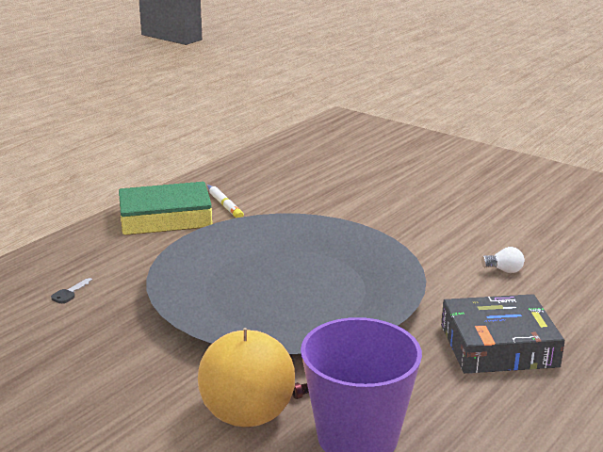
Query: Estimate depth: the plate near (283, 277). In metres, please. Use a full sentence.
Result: From where the picture was taken, the plate near (283, 277) is about 0.868 m away.
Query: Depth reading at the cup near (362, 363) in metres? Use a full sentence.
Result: In this image, the depth of the cup near (362, 363) is roughly 0.678 m.
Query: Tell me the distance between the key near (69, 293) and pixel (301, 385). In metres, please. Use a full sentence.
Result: The key near (69, 293) and pixel (301, 385) are 0.262 m apart.
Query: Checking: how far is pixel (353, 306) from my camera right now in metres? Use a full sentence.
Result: As far as I can tell, pixel (353, 306) is 0.821 m from the camera.
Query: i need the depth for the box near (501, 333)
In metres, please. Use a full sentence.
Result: The estimated depth of the box near (501, 333) from the camera is 0.740 m.
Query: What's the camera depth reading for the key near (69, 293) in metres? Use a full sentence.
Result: Seen from the camera, the key near (69, 293) lies at a depth of 0.841 m.
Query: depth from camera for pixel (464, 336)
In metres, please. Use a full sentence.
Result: The z-distance from the camera to pixel (464, 336) is 0.736 m.
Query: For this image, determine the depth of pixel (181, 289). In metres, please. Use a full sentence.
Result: Measured from the camera, pixel (181, 289) is 0.833 m away.
